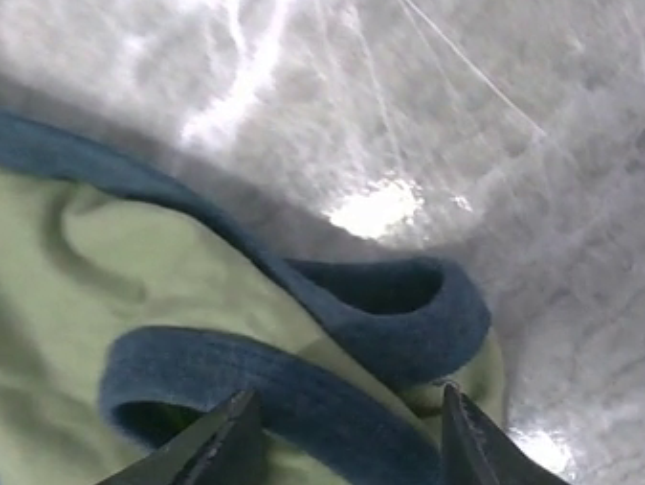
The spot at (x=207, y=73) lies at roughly 18.0 cm from the camera.
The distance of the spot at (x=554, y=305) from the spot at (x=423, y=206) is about 3.6 cm.
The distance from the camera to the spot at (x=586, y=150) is 15.4 cm.
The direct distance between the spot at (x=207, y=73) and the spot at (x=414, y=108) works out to 5.0 cm.
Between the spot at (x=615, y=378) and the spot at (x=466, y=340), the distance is 3.7 cm.
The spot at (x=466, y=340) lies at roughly 15.3 cm from the camera.
